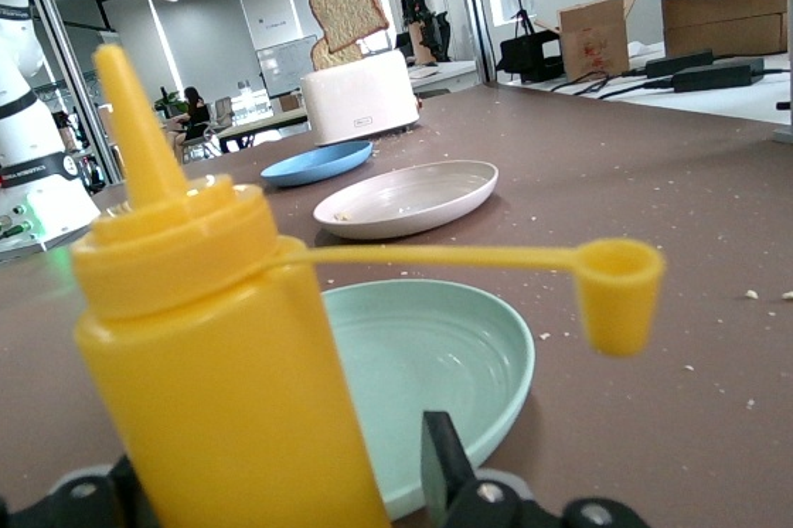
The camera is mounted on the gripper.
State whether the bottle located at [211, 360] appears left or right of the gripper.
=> Easy: left.
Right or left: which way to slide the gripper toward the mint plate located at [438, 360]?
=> From what I can see, right.
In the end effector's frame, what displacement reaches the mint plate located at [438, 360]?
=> Move the gripper 2.5 inches right, 1.0 inches down and 5.2 inches forward.
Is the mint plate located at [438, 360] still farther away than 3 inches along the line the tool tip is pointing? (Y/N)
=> Y
